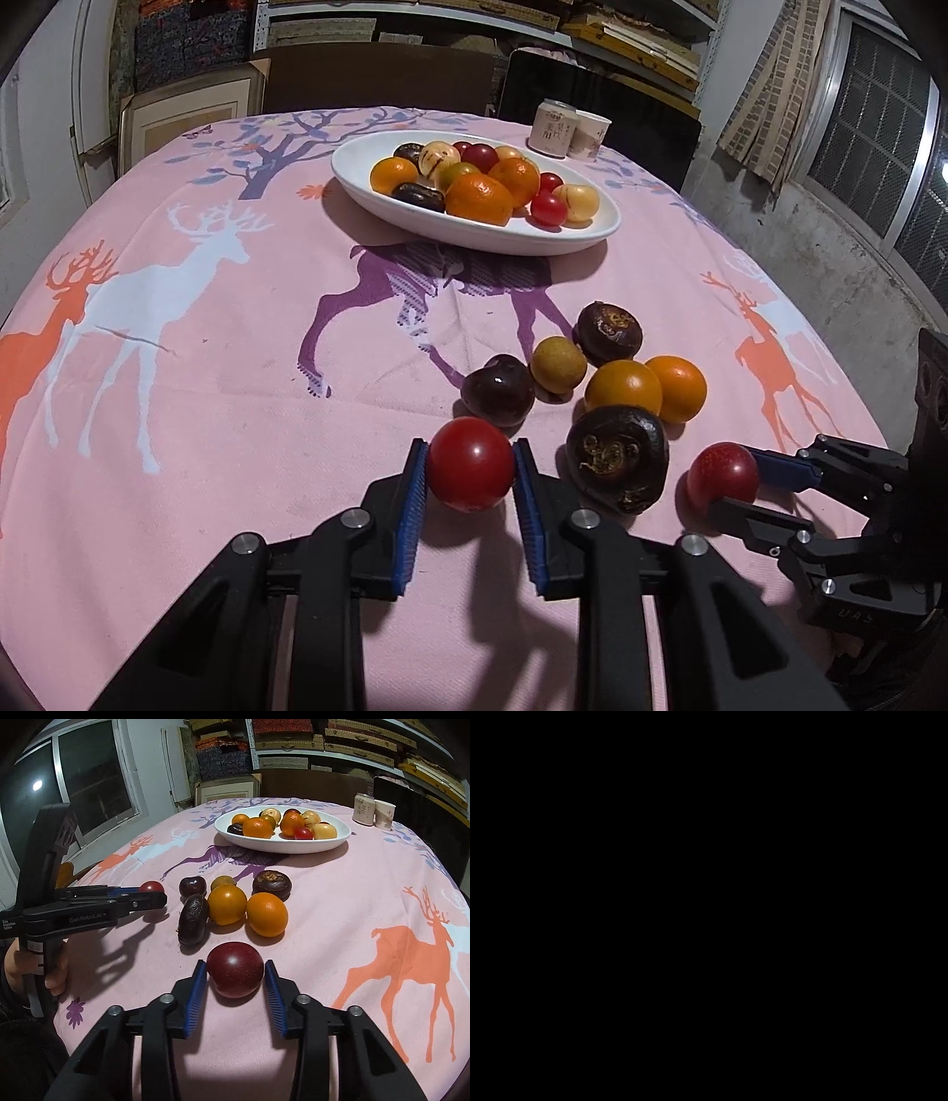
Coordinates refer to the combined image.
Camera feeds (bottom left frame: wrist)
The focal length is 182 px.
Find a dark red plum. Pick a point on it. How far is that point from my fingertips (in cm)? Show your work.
Where the fingertips would meet: pixel (237, 969), depth ≈ 12.9 cm
Dark red plum: pixel (235, 969), depth ≈ 10.7 cm
Ahead = object depth − fingertip depth = 10.7 − 12.9 = -2.2 cm
Right of the fingertips ≈ -0.2 cm
Down from the fingertips ≈ -0.6 cm
Total distance = √(ahead² + right² + down²) = √((-2.2)² + (-0.2)² + (-0.6)²) = 2.3 cm
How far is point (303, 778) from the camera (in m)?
0.958
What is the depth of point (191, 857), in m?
0.291
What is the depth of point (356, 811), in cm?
35.7
